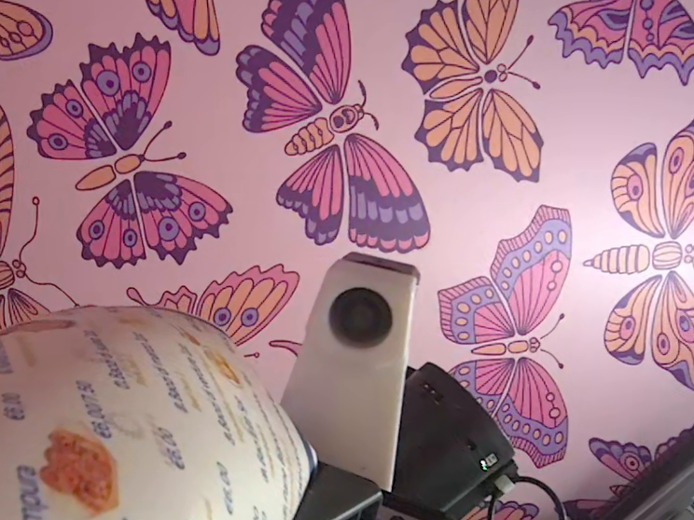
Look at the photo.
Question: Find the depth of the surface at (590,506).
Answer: Approximately 36.7 in.

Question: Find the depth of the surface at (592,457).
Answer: Approximately 36.1 in.

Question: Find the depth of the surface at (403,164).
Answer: Approximately 30.4 in.

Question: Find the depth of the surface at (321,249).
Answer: Approximately 29.7 in.

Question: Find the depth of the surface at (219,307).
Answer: Approximately 28.6 in.

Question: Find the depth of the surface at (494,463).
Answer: Approximately 13.3 in.

